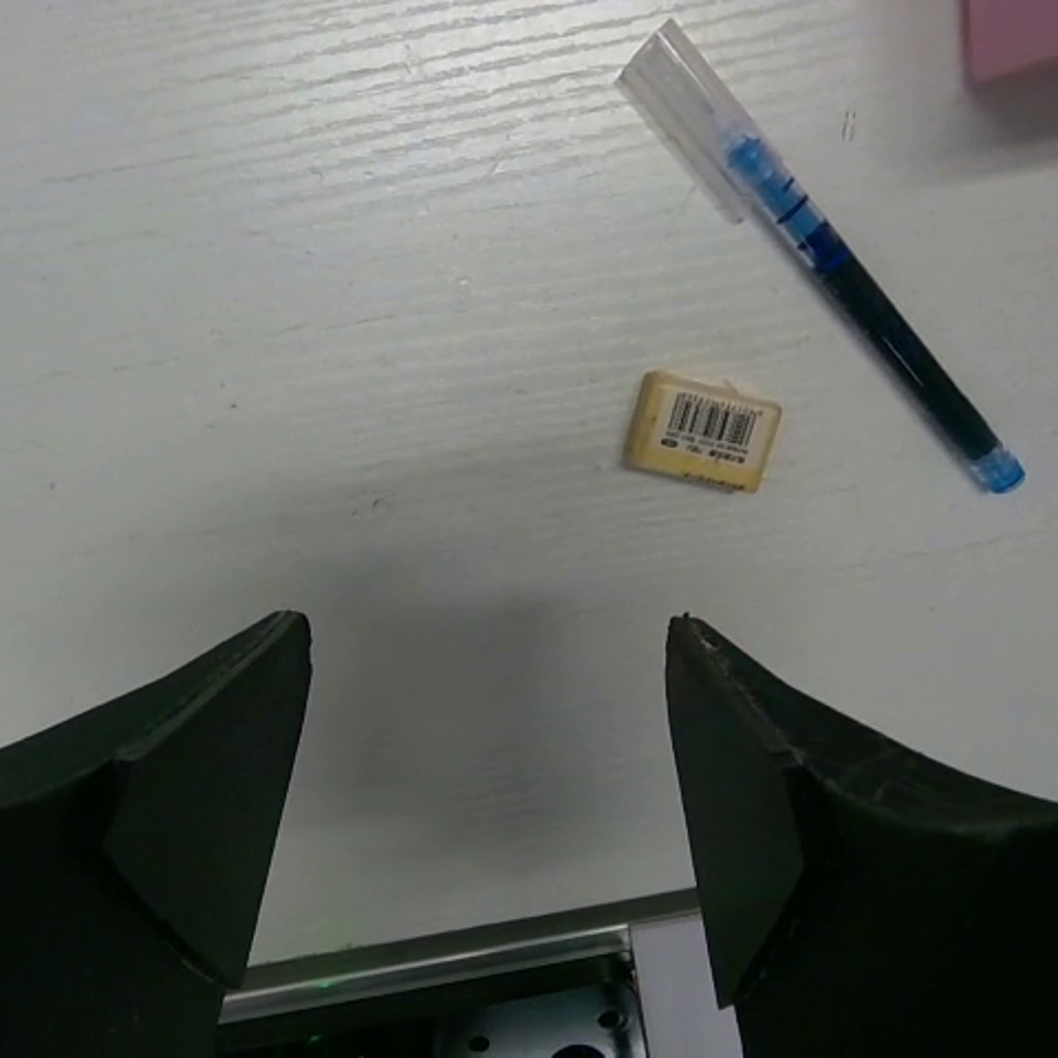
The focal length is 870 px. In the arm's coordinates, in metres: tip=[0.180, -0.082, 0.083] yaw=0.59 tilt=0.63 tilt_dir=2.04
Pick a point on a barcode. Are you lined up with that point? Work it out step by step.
Barcode: at (704, 426)
Where the gripper would land if lowered straight down: (471, 526)
Error right in the picture ≈ 0.054 m
Error up in the picture ≈ 0.027 m
Picture right, in the arm's axes = (cos(yaw), sin(yaw)) = (cos(0.59), sin(0.59)) = (0.831, 0.556)
Picture up, in the arm's axes = (-sin(yaw), cos(yaw)) = (-0.556, 0.831)
Move = error right · picture right + error up · picture up = 0.054 · (0.831, 0.556) + 0.027 · (-0.556, 0.831) = (0.030, 0.052) m
Target = tip + move = (0.180, -0.082) + (0.030, 0.052) = (0.210, -0.030) m
Distance to move = √(0.030² + 0.052²) = 0.060 m
Lined up (within 0.02 m)? 0.060 ≥ 0.02, so no
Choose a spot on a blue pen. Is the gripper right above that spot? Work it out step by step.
Blue pen: at (851, 276)
Where the gripper would land if lowered straight down: (471, 526)
Error right in the picture ≈ 0.089 m
Error up in the picture ≈ 0.062 m
Picture right, in the arm's axes = (cos(yaw), sin(yaw)) = (cos(0.59), sin(0.59)) = (0.831, 0.556)
Picture up, in the arm's axes = (-sin(yaw), cos(yaw)) = (-0.556, 0.831)
Move = error right · picture right + error up · picture up = 0.089 · (0.831, 0.556) + 0.062 · (-0.556, 0.831) = (0.039, 0.101) m
Target = tip + move = (0.180, -0.082) + (0.039, 0.101) = (0.219, 0.019) m
Distance to move = √(0.039² + 0.101²) = 0.108 m
Lined up (within 0.02 m)? 0.108 ≥ 0.02, so no
